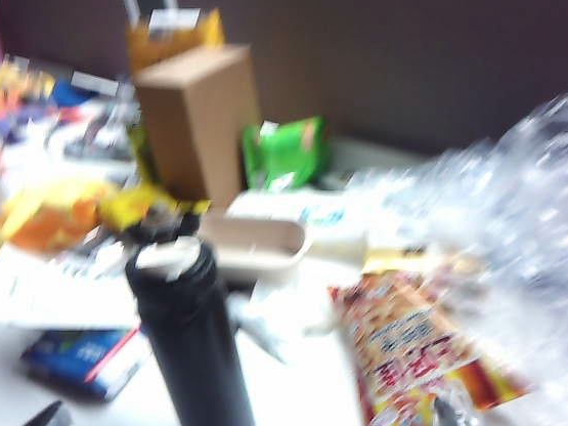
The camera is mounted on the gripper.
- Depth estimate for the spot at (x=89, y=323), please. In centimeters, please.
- about 50.3 cm
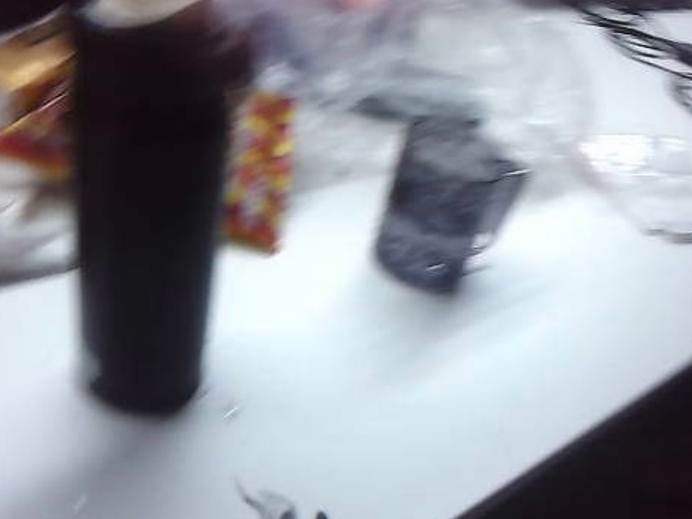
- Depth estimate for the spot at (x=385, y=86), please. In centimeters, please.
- about 64.6 cm
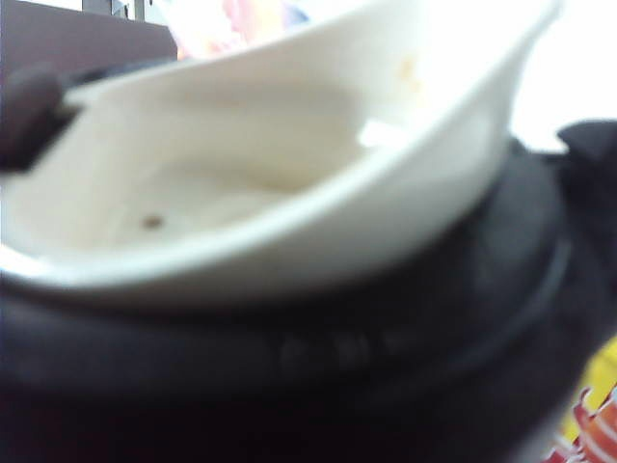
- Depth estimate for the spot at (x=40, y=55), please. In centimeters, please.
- about 45.4 cm
